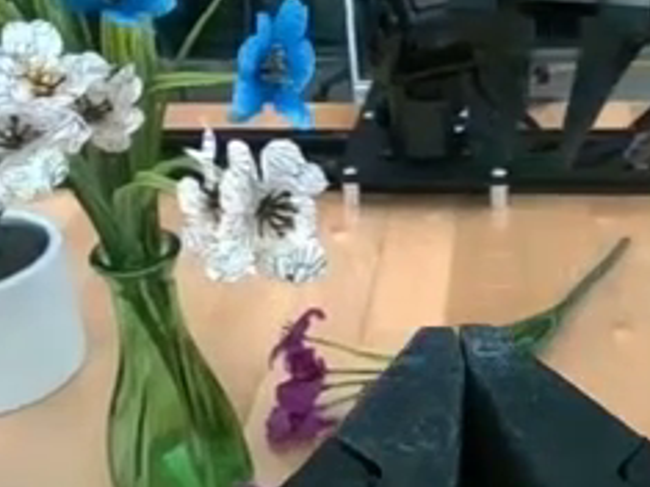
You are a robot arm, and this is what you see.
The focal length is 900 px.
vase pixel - (x=167, y=397)
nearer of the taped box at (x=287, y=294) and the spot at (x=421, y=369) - Not visible
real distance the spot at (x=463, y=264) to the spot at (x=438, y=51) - 6.0in
